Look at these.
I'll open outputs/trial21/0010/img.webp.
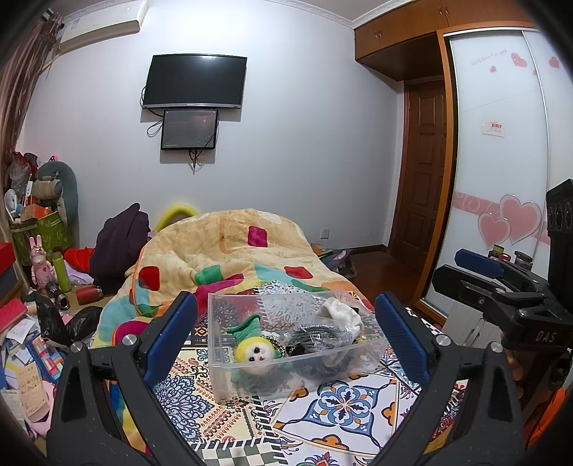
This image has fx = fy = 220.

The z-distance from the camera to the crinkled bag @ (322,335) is 26 cm.
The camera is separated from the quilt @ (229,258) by 75 cm.
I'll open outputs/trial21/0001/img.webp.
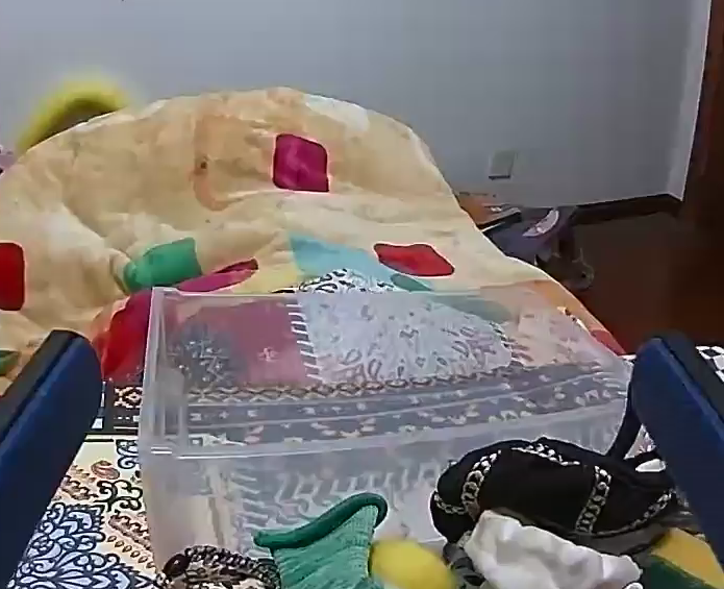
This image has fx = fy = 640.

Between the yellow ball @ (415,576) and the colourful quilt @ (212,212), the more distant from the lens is the colourful quilt.
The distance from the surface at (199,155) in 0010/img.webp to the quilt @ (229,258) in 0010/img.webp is 104 cm.
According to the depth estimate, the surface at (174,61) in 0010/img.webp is 106 cm from the camera.
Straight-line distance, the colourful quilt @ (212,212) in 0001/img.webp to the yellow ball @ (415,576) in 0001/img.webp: 66 cm.
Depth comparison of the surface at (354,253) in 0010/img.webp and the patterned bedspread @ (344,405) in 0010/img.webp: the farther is the surface at (354,253) in 0010/img.webp.
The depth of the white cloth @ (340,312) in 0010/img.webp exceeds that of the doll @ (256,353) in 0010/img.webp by 6 cm.
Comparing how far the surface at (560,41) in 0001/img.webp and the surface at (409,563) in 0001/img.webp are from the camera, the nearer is the surface at (409,563) in 0001/img.webp.
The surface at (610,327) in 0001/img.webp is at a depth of 165 cm.
